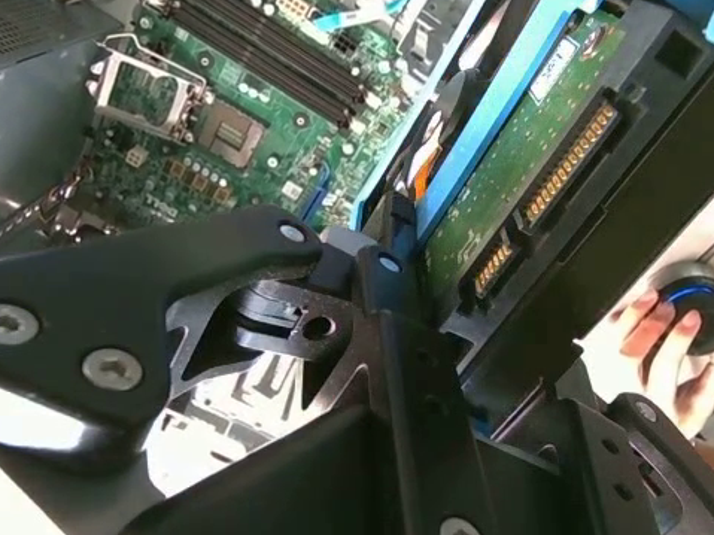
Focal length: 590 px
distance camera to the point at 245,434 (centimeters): 39.8
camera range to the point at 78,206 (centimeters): 47.5
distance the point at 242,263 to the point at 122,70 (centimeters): 36.3
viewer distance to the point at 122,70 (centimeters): 40.9
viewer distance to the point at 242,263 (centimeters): 9.9
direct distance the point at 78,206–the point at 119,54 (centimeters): 13.4
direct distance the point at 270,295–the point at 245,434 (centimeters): 31.4
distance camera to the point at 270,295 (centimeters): 10.9
